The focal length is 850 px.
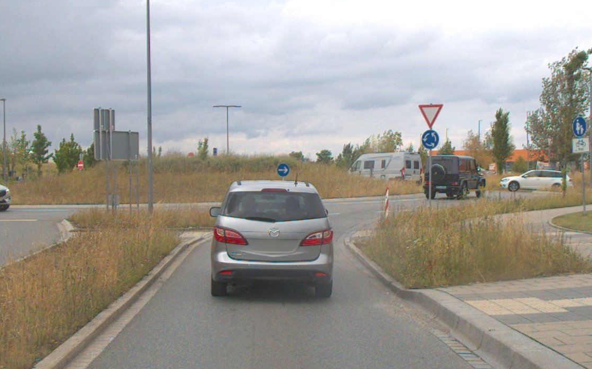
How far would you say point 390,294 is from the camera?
40.8ft

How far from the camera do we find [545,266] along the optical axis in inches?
499

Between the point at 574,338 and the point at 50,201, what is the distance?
33125mm

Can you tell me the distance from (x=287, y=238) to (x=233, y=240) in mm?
723

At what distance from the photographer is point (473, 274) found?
41.6 ft

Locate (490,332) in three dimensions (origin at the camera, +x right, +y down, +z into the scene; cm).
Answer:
(186, 136, 821)

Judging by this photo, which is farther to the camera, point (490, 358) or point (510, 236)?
point (510, 236)

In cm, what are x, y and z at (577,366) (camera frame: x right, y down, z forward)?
(216, 134, 661)

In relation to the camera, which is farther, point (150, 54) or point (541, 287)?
point (150, 54)

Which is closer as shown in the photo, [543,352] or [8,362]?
[8,362]

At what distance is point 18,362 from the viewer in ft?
21.6

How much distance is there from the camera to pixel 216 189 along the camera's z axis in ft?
131

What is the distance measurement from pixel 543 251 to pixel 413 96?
14.4 metres

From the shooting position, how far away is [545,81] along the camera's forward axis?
245ft

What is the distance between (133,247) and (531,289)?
6.44 m

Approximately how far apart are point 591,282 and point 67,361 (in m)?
7.06

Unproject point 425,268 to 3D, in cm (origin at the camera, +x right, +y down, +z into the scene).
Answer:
(196, 120, 1292)

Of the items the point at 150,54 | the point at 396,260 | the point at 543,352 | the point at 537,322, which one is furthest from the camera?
the point at 150,54

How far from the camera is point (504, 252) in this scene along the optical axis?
13.1 meters

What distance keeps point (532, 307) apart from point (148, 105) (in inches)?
724

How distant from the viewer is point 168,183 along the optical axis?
1608 inches

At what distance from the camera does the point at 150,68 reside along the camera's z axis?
2626 centimetres

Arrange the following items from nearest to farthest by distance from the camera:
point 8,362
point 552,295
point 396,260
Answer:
point 8,362 → point 552,295 → point 396,260
